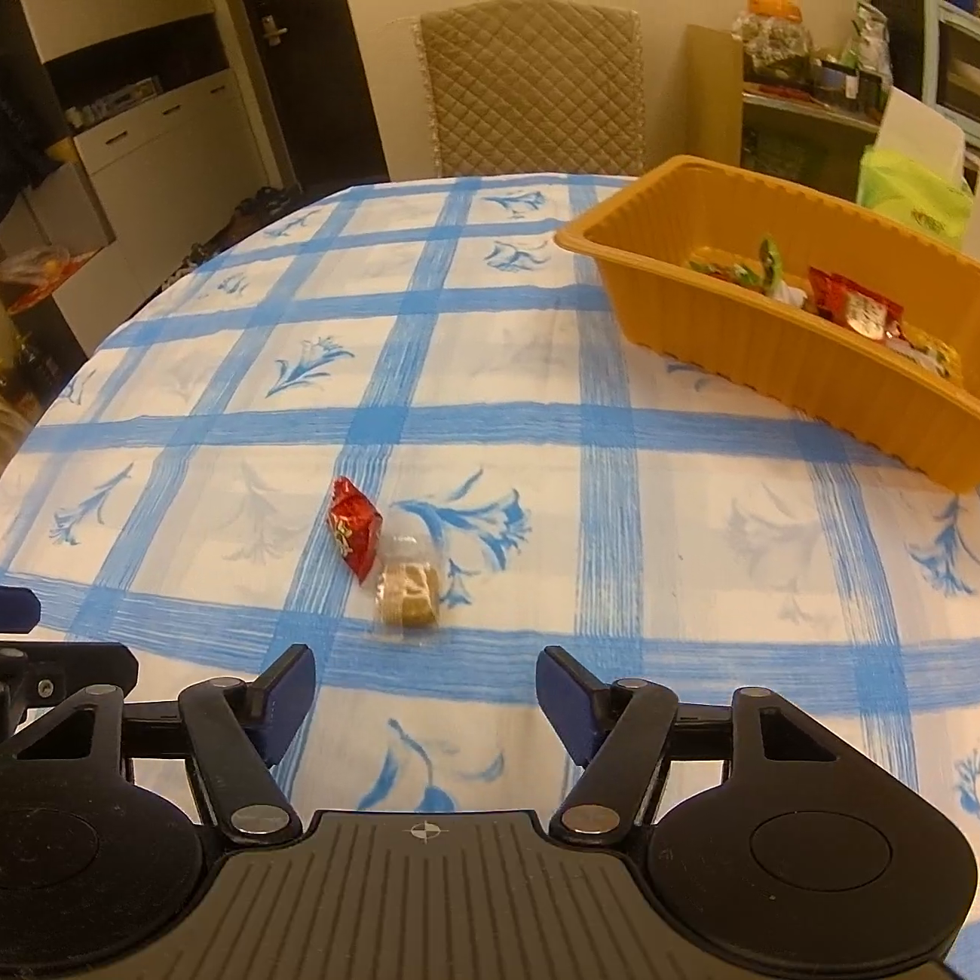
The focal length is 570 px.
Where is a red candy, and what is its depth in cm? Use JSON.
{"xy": [352, 519], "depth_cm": 21.8}
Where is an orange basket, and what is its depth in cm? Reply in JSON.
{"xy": [813, 352], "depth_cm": 19.9}
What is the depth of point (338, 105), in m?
2.37
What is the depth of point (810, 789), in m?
0.05
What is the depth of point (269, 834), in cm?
5.4
